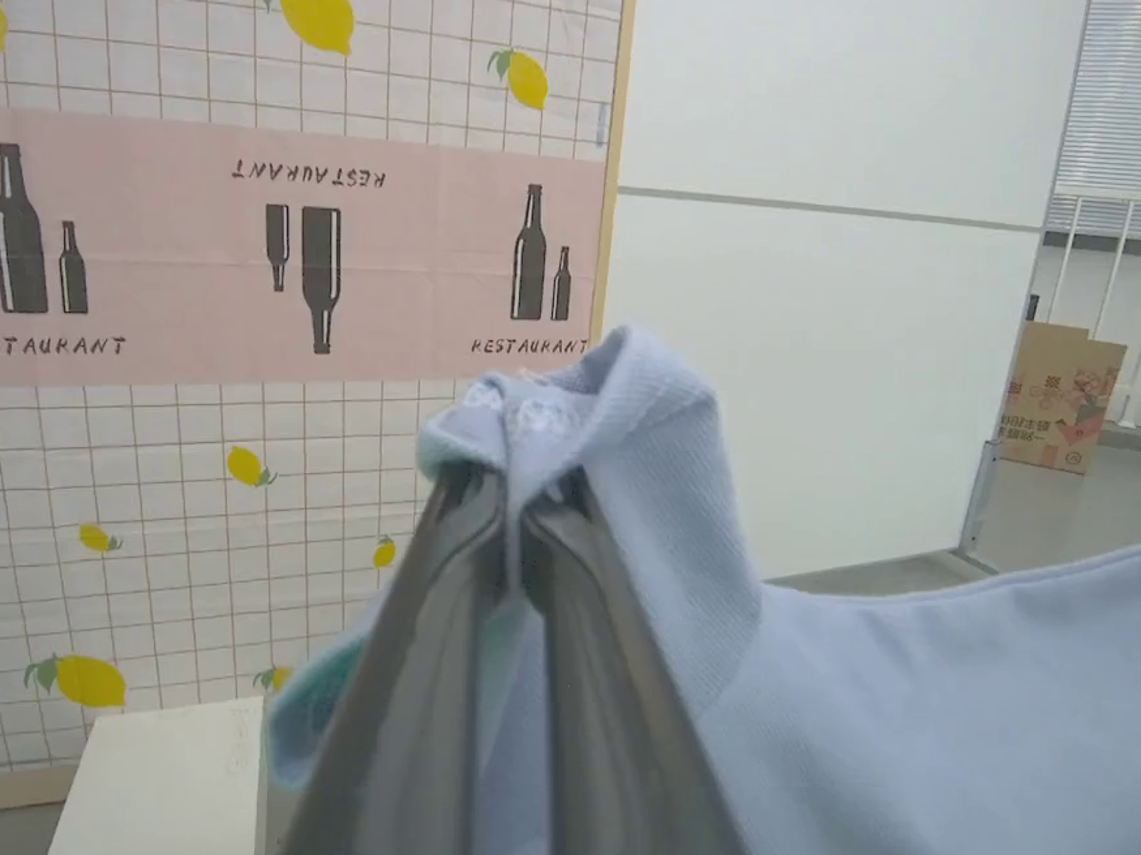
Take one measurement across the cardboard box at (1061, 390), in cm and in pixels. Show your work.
True size ≈ 55.5 cm
Edge pixels: (1043, 465), (1077, 327)
Apparent size = sqrt((1077 - 1043)^2 + (465 - 327)^2) = 142 px
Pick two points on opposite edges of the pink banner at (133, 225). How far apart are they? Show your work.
True size ≈ 29.4 cm
Edge pixels: (133, 119), (133, 382)
Apparent size = 382 - 119 = 263 px
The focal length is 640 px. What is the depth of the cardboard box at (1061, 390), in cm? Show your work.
Distance from the camera = focal length * true size / apparent size = 640 * 55.5 / 142 = 250.1 cm
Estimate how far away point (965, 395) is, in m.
1.464
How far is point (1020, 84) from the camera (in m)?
1.263
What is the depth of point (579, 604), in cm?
6.7
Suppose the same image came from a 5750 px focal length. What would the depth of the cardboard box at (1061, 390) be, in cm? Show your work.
Distance from the camera = focal length * true size / apparent size = 5750 * 55.5 / 142 = 2247.4 cm
